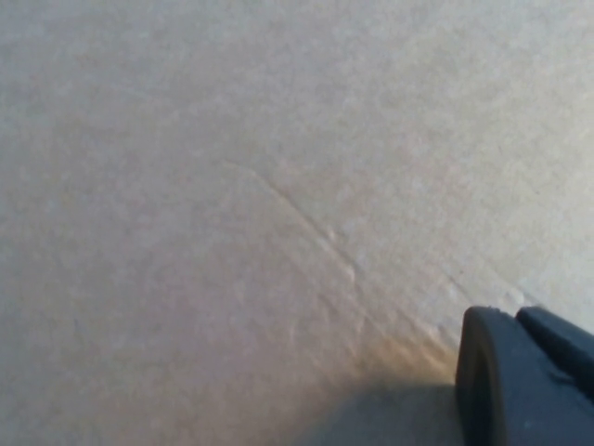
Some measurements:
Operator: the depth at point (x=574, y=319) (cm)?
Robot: 12.9
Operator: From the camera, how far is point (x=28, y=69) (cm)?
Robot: 14.4
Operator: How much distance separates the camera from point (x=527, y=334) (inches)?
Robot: 4.0
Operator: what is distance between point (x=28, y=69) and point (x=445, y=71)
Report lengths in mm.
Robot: 111
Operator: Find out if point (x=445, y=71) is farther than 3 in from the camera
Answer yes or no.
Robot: Yes.
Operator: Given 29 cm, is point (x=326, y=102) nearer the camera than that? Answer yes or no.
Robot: Yes.
